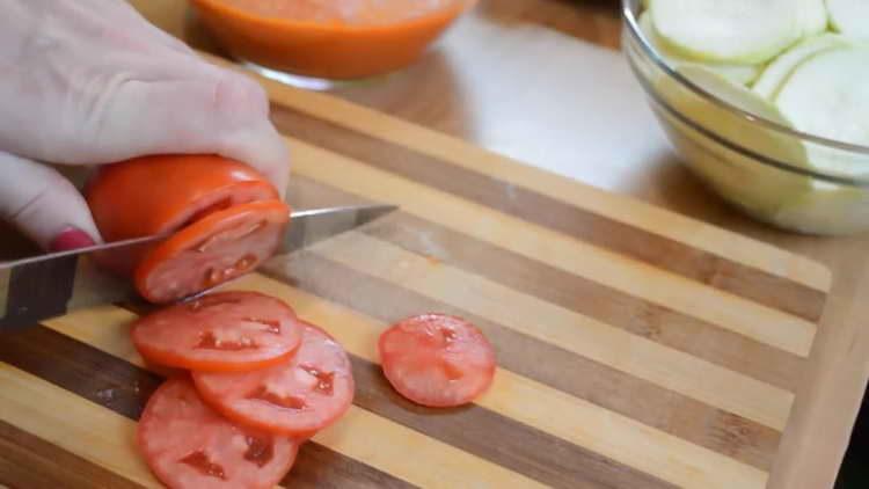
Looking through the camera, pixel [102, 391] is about 25.5 inches away.
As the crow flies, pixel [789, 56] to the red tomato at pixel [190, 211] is 11.0 inches.
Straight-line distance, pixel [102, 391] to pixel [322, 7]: 9.2 inches.
